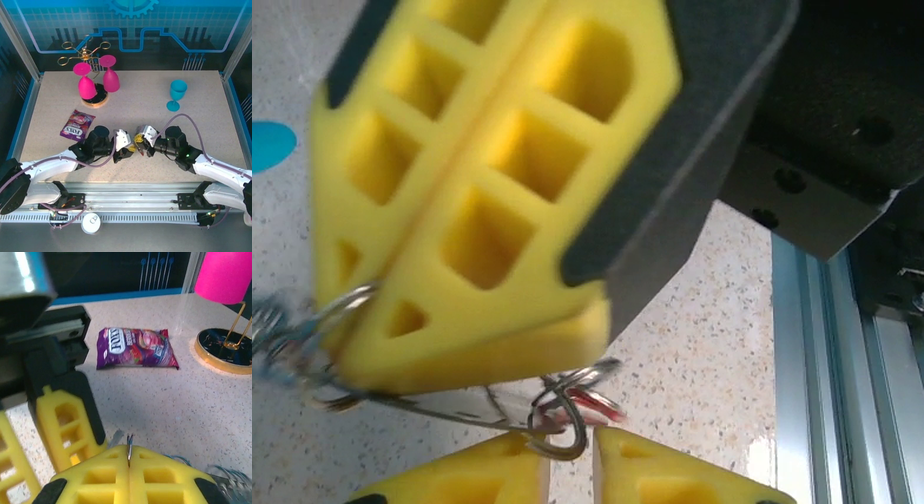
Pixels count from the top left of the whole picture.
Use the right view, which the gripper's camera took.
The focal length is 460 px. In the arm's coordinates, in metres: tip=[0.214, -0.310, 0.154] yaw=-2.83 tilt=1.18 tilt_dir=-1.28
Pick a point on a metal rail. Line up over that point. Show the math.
Metal rail: at (848, 390)
Where the gripper would land: (571, 451)
Offset right in the image ≈ 0.166 m
Offset up in the image ≈ 0.092 m
Image right, in the arm's axes = (cos(yaw), sin(yaw)) = (cos(-2.83), sin(-2.83)) = (-0.952, -0.307)
Image up, in the arm's axes = (-sin(yaw), cos(yaw)) = (0.307, -0.952)
Move = offset right × image right + offset up × image up = 0.166 × (-0.952, -0.307) + 0.092 × (0.307, -0.952) = (-0.130, -0.139) m
New position = tip + move = (0.214, -0.310) + (-0.130, -0.139) = (0.084, -0.449) m
Distance to move = √((-0.130)² + (-0.139)²) = 0.190 m
Lined up before moving (within 0.02 m)? 0.190 ≥ 0.02, so no
